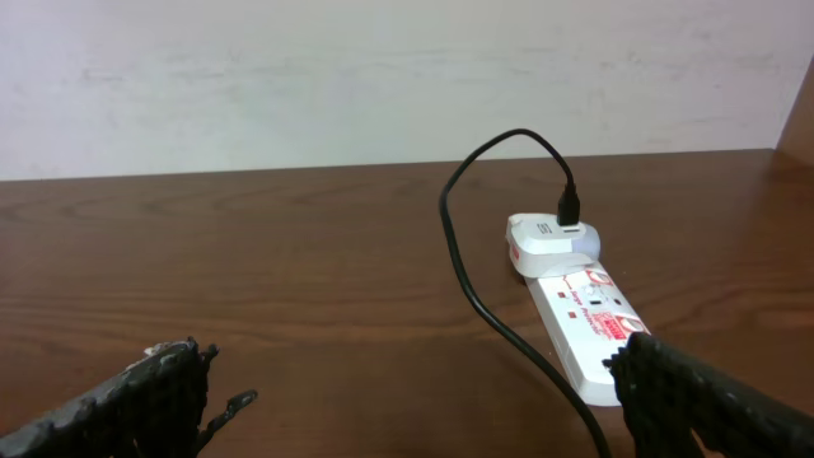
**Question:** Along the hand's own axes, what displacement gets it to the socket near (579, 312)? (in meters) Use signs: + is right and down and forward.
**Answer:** +0.129, +0.112, +0.179

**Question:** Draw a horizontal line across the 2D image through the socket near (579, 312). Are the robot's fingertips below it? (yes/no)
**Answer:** yes

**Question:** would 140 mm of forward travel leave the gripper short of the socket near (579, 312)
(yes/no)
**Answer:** yes

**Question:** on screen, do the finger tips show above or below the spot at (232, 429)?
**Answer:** above

